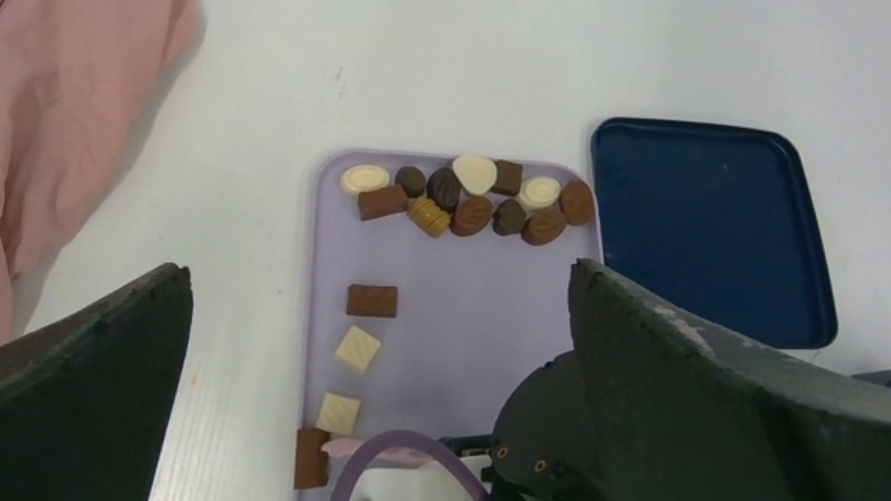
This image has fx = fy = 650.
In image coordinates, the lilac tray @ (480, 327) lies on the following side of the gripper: right.
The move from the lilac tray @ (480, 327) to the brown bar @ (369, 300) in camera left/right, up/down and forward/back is 8.0 cm left, 2.2 cm up and 1.4 cm back.
